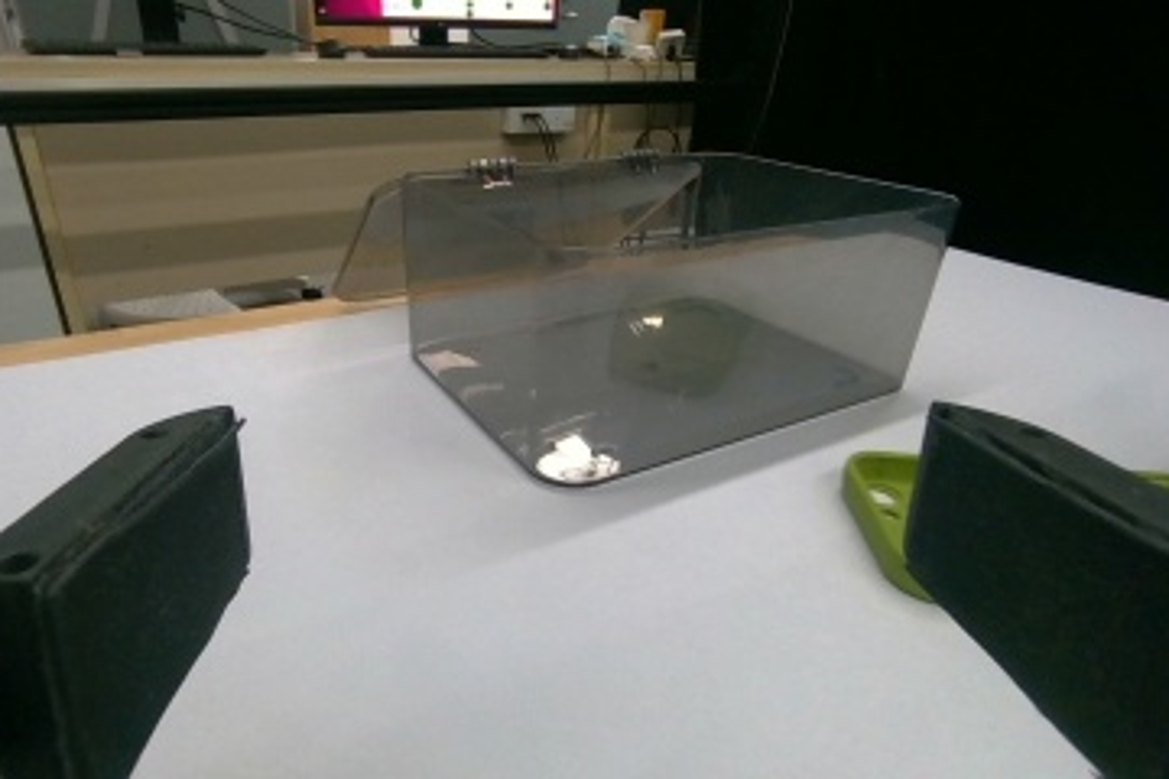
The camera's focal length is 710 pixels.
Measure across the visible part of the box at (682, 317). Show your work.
Real size ~ 25.4 cm
Edges: (409, 324), (922, 312)
Size in pixels = sqrt((922 - 409)**2 + (324 - 312)**2) = 513 px
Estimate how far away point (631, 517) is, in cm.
26.8
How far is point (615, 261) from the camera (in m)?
0.245
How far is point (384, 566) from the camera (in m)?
0.241
